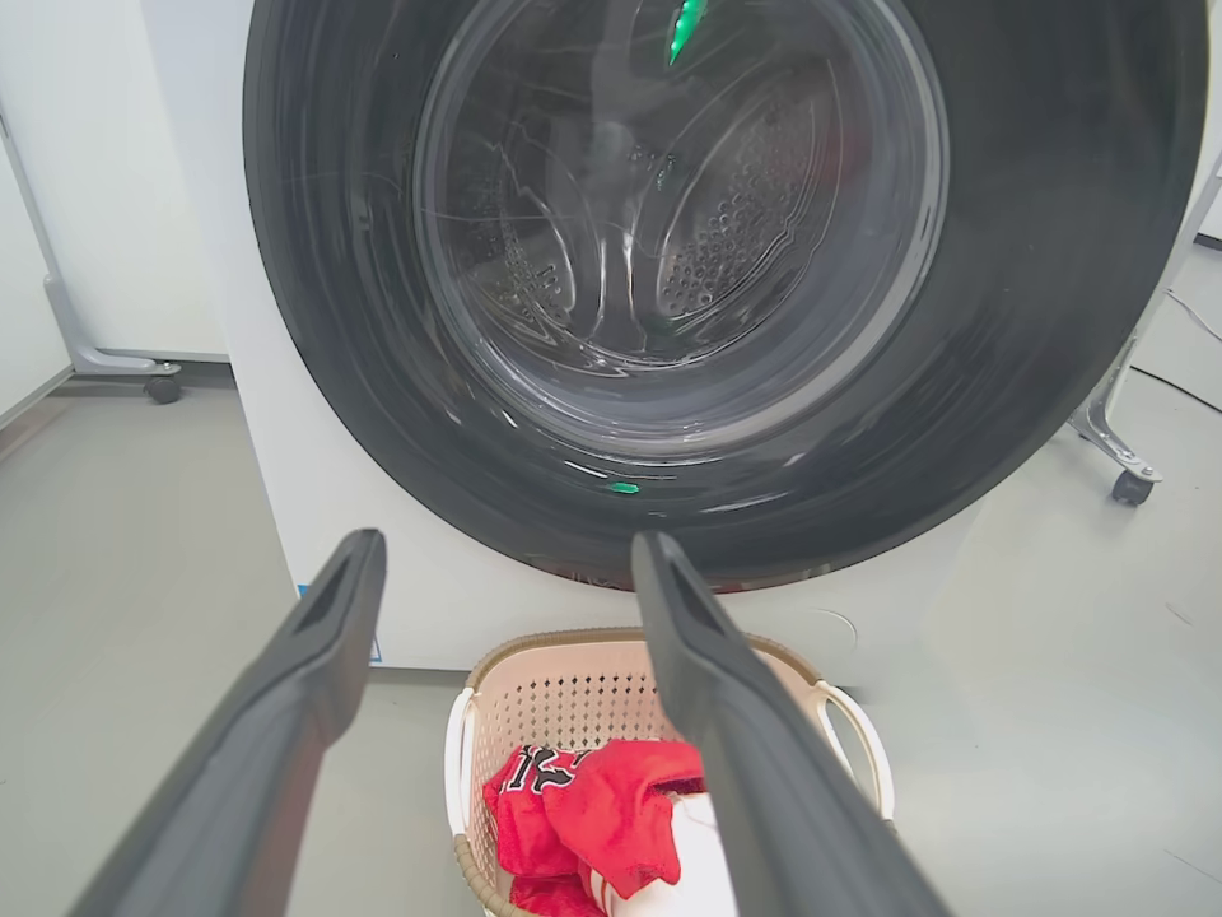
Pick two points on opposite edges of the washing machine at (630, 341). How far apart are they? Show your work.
Physical size ≈ 52.7 cm
Endpoints: (228, 341), (1122, 341)
Apparent size = 1122 - 228 = 894 px
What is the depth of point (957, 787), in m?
0.541
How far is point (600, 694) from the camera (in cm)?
53.3
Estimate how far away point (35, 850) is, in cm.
48.1
